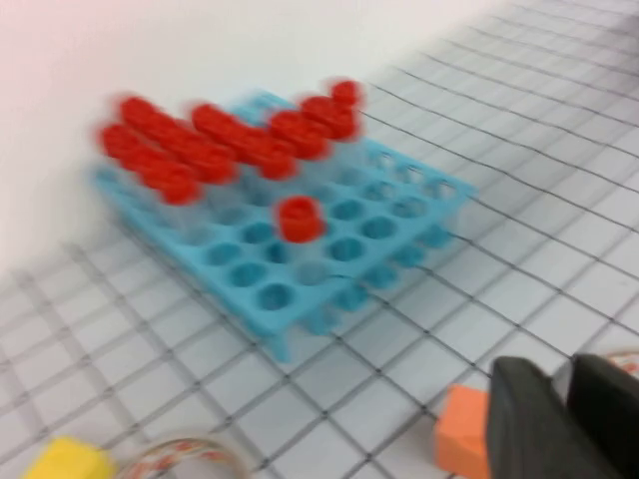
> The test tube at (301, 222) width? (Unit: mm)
approximately 24 mm
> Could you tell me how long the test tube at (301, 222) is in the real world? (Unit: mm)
approximately 62 mm
